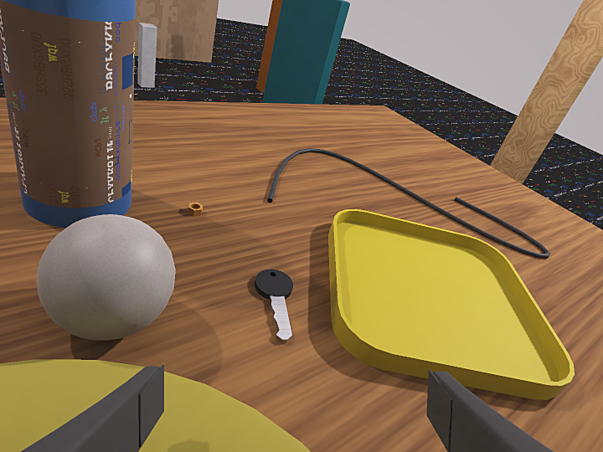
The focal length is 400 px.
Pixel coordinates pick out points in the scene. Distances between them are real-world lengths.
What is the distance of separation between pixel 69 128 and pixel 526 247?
14.88 inches

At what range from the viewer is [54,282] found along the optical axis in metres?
0.158

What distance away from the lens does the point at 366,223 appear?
1.088 feet

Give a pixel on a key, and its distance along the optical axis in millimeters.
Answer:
(276, 294), 237 millimeters

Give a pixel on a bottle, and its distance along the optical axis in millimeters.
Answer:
[70,105], 204 millimeters

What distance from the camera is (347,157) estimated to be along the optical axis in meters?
0.447

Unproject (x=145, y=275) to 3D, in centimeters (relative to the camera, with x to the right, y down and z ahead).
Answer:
(-6.5, 2.1, 16.7)

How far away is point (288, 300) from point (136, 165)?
6.95 inches

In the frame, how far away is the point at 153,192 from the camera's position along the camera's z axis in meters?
0.297

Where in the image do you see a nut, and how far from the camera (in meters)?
(195, 208), 0.285 meters

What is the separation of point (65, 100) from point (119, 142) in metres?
0.038

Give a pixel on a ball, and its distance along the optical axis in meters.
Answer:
(105, 277), 0.158 meters

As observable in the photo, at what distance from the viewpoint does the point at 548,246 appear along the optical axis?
390 millimetres

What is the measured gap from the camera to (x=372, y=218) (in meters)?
0.328

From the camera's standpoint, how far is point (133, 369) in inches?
6.52

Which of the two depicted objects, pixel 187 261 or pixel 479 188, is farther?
pixel 479 188

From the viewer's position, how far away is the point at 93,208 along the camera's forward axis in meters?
0.244

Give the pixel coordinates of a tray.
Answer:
(439, 307)

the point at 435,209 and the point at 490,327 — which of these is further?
the point at 435,209

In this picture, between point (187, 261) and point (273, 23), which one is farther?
point (273, 23)

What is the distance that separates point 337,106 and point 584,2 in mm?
1135

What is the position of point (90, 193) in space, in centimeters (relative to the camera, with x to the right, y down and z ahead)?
(-12.5, -1.9, 23.7)
